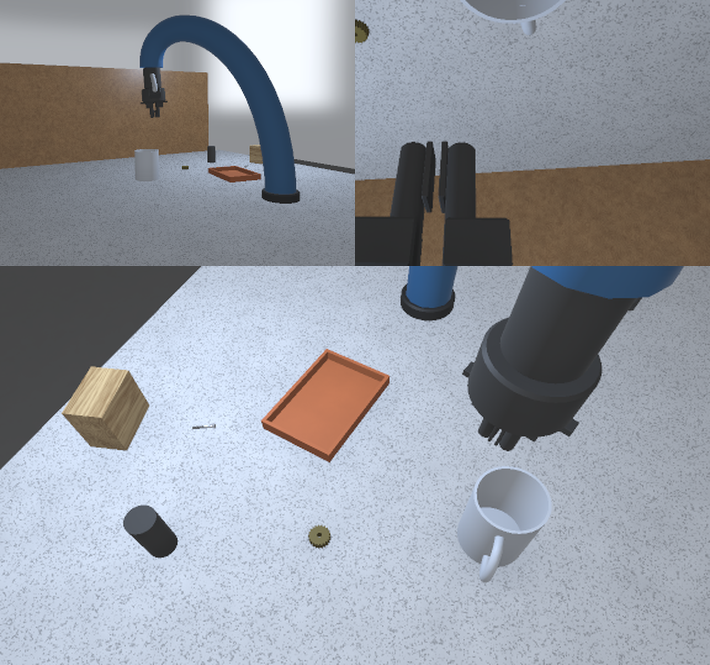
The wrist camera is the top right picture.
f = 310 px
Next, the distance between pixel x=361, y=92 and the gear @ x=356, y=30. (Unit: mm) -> 126 mm.
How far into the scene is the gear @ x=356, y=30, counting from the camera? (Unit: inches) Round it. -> 11 in.
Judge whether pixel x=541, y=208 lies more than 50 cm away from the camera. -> Yes.
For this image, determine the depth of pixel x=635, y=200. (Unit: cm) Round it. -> 70 cm.
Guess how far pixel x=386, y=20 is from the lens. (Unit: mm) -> 292 mm.
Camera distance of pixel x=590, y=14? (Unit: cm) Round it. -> 31 cm.
